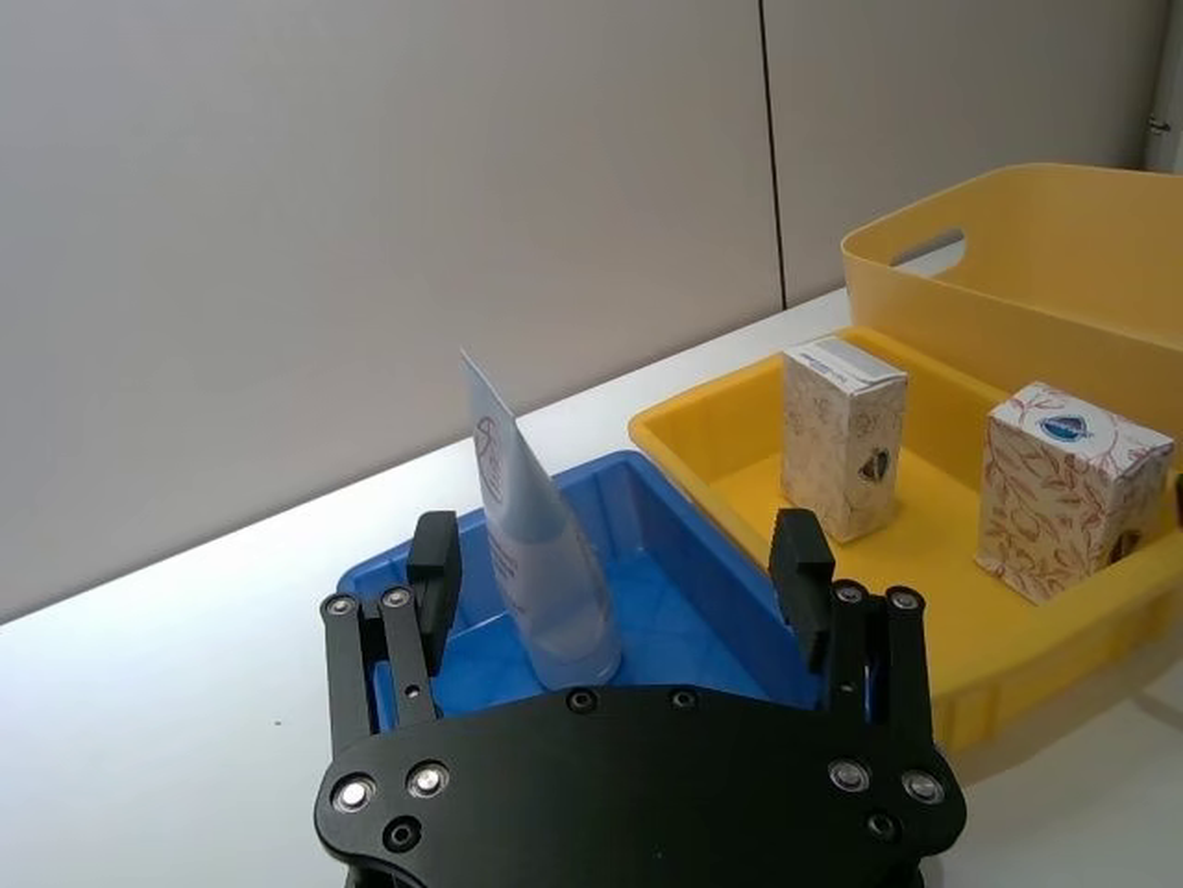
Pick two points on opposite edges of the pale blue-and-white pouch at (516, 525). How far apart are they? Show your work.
Physical size ≈ 3.6 cm
Endpoints: (488, 538), (566, 504)
Size in the image = √((566 − 488)² + (538 − 504)²) = 85 px
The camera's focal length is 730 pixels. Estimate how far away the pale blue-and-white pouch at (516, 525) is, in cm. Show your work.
Distance from the camera = focal length × physical size / size in the image = 730 × 3.6 / 85 = 30.9 cm
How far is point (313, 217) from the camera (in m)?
0.45
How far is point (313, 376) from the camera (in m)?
0.50
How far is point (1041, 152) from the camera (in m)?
0.74
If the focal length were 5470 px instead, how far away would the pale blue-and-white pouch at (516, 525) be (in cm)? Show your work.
Distance from the camera = focal length × physical size / size in the image = 5470 × 3.6 / 85 = 231.7 cm
